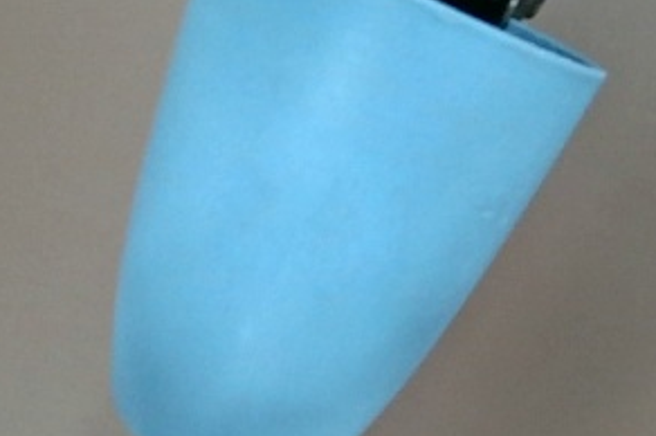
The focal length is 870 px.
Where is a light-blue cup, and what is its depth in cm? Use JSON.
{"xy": [356, 138], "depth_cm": 20.6}
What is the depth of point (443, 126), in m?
0.206
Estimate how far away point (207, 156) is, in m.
0.218
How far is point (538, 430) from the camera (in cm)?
57.0
